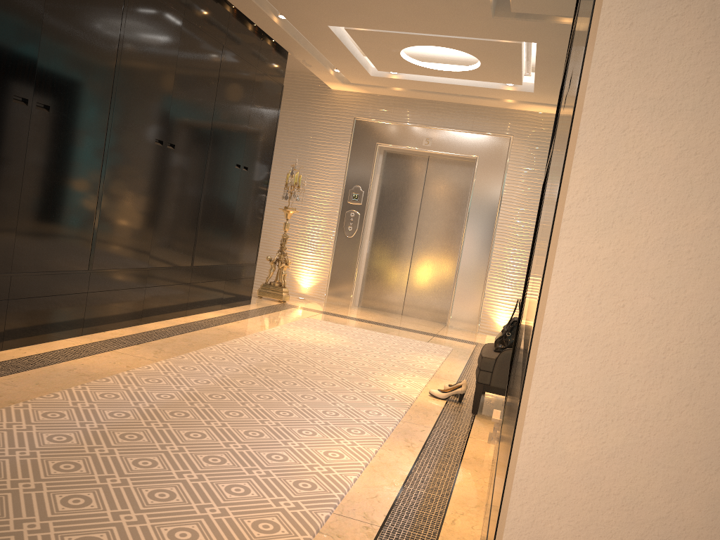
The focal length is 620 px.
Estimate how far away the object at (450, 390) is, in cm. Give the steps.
Edges: (429, 394), (466, 384)
Physical size ≈ 24.8 cm
Size in the image = sqrt((466 - 429)^2 + (394 - 384)^2) = 38 px
Depth = focal length * physical size / size in the image = 620 * 24.8 / 38 = 404.6 cm
